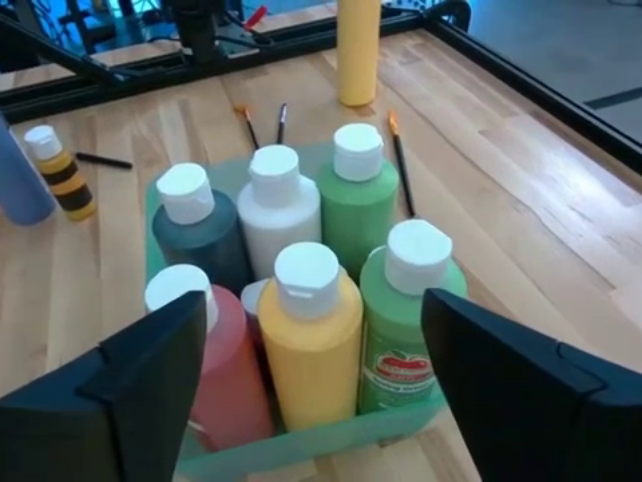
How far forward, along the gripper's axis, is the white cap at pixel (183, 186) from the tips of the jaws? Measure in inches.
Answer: 5.0 in
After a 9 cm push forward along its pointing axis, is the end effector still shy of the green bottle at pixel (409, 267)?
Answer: no
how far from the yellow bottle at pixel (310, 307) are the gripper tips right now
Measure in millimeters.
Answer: 75 mm
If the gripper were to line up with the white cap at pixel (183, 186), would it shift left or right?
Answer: left
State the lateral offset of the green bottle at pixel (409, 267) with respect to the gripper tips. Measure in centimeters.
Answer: right 4.2 cm
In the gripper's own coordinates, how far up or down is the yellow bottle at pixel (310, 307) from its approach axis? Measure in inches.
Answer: down 1.4 in
